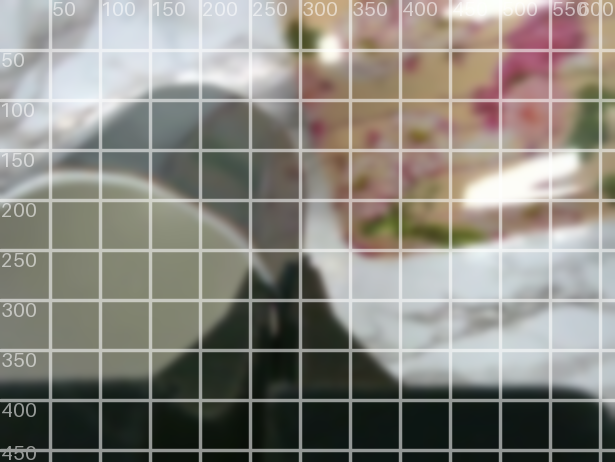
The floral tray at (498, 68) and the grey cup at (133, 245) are 18.9 cm apart.
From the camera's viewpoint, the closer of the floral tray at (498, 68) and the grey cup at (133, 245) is the grey cup.
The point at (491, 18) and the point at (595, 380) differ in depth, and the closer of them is the point at (491, 18).
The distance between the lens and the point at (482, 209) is 29.0 cm.
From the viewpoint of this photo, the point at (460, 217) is 29.3 cm away.
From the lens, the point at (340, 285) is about 32.3 cm away.
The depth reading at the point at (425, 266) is 30.9 cm.
